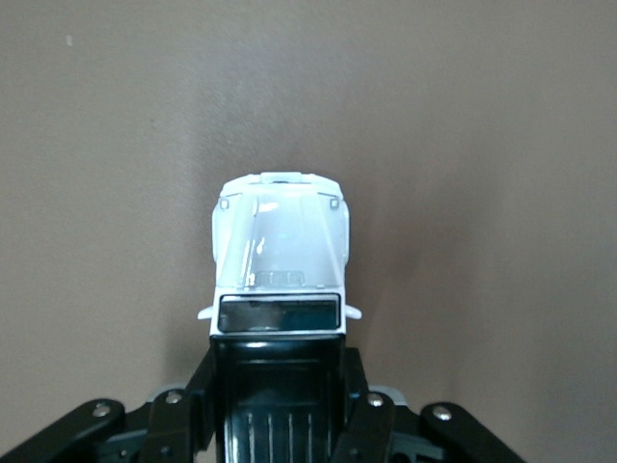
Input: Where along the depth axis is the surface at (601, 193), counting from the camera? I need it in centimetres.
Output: 16.4 centimetres or so.
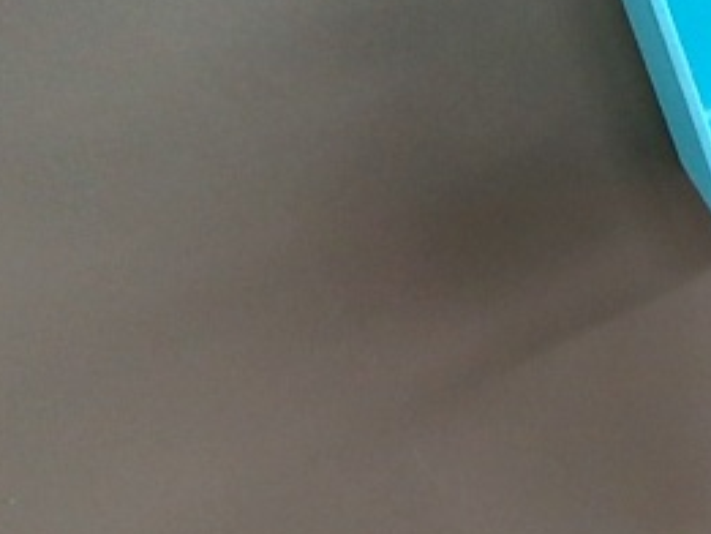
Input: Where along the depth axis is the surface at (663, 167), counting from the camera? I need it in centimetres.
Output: 42.5 centimetres or so.
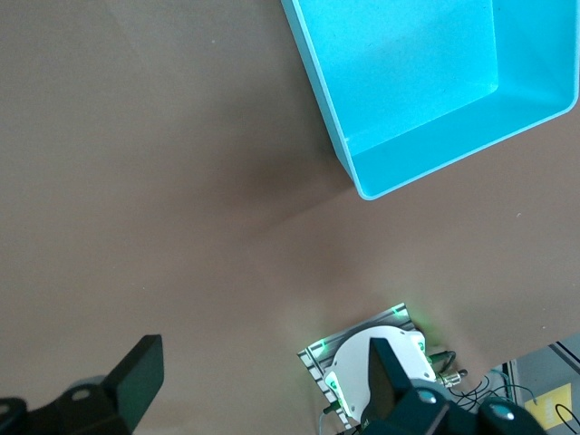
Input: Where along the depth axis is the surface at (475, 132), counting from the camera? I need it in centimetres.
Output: 37.8 centimetres or so.
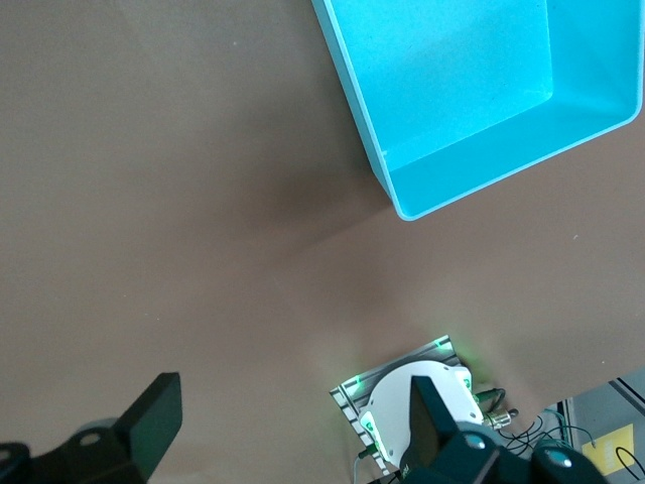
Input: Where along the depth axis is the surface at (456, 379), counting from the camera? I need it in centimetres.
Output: 56.6 centimetres or so.
